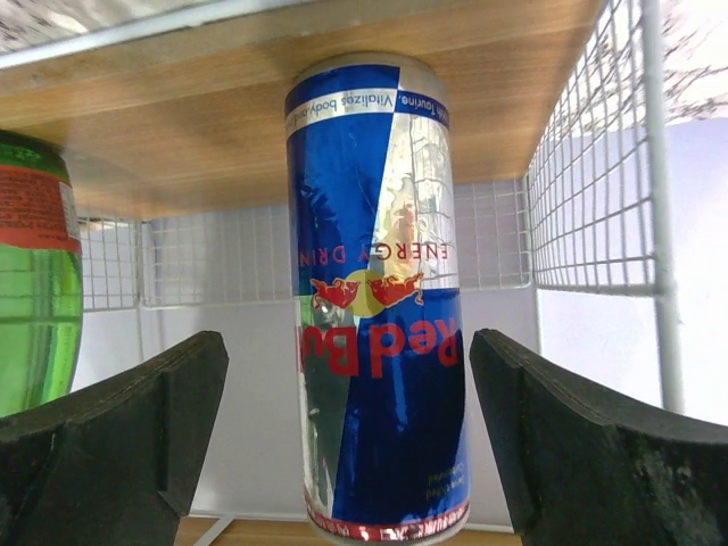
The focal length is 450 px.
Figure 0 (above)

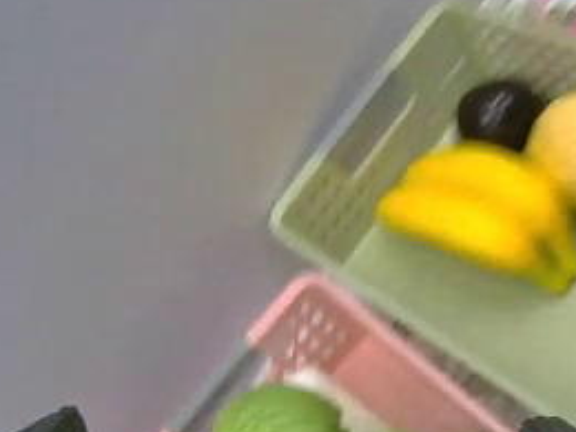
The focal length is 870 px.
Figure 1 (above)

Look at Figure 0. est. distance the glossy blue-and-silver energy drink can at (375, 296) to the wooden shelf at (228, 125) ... 10.0 centimeters.
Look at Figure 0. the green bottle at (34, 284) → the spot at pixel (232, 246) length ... 17.2 centimeters.
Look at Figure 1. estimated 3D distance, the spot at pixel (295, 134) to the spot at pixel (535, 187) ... 17.1 centimeters.
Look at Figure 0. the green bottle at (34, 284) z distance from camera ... 16.7 centimeters.
